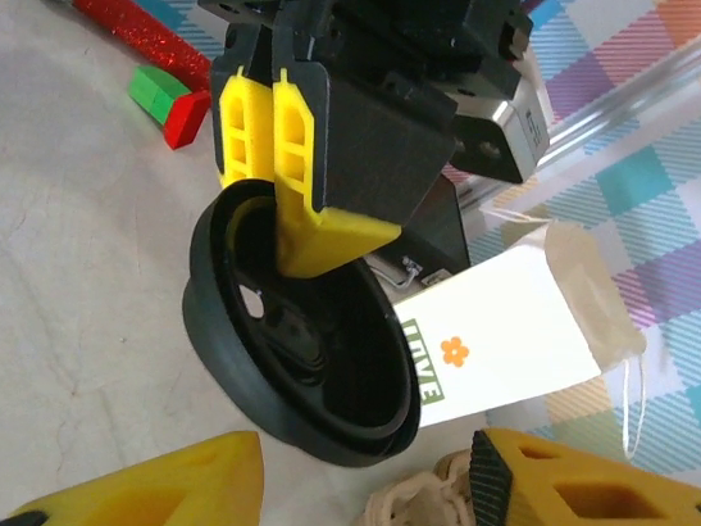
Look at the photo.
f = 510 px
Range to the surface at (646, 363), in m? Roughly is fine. 0.63 meters
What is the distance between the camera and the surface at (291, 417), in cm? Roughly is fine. 11 centimeters
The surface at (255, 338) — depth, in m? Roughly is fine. 0.11 meters
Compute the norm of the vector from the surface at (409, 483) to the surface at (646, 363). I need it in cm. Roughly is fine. 37 centimeters
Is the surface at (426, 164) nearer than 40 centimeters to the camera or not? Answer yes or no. yes
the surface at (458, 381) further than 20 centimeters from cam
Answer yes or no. yes
